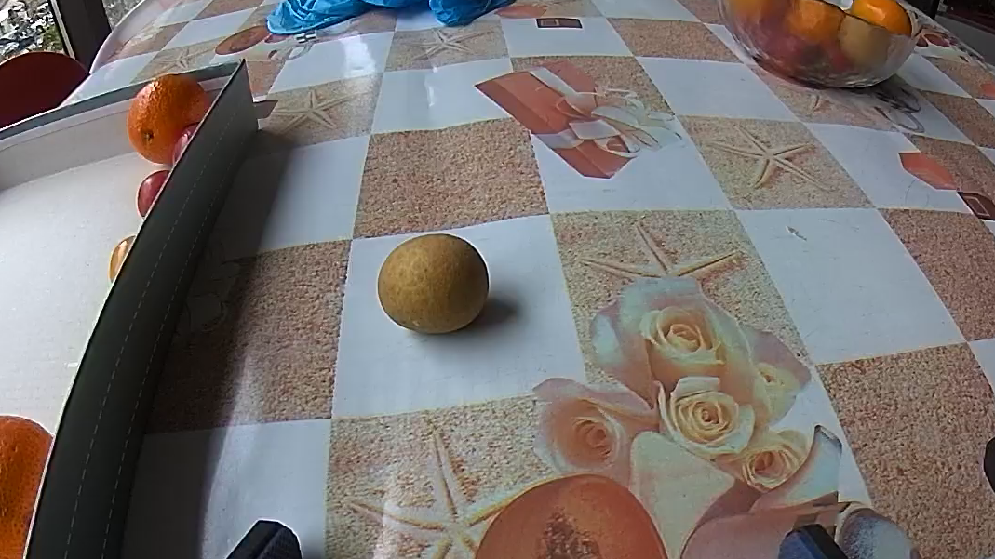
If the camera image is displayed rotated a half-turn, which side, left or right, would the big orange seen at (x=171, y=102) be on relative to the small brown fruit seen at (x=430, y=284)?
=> Right.
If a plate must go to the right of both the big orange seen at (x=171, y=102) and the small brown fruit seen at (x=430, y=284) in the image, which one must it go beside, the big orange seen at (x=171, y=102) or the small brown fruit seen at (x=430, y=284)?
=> The small brown fruit.
